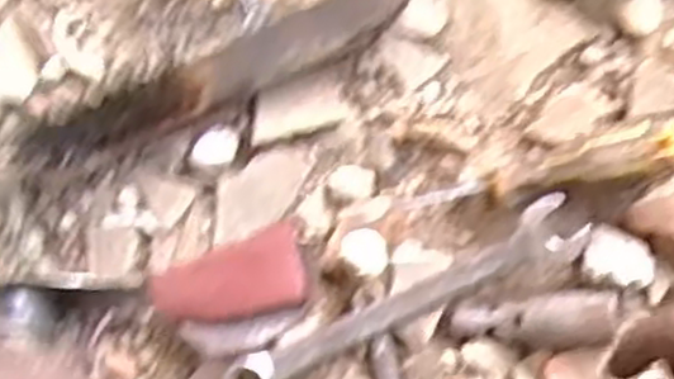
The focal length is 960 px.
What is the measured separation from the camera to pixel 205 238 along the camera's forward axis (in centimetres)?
54.8

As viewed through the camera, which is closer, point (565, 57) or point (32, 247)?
point (565, 57)

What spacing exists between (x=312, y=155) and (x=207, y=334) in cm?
11.4

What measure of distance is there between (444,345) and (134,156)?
206mm

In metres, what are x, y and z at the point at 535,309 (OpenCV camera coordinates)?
(0.105, 0.064, 0.503)

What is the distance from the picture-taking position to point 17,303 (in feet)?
1.74

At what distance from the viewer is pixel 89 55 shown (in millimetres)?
568

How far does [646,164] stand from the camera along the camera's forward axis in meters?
0.48

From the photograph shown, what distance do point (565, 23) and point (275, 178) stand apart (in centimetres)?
18.0

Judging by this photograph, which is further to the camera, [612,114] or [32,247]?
[32,247]

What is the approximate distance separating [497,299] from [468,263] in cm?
3.3

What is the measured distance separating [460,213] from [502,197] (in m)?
0.04

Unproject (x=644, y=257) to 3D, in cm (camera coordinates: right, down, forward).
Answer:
(16.2, 3.6, 49.7)

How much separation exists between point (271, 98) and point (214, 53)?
0.04m

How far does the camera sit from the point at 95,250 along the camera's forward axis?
560 mm

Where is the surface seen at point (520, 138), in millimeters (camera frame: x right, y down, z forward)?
(99, -27, 516)

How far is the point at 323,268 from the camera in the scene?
1.749 feet

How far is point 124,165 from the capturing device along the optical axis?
557 millimetres

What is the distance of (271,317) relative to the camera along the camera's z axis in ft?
1.76

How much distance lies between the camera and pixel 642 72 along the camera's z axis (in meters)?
0.50
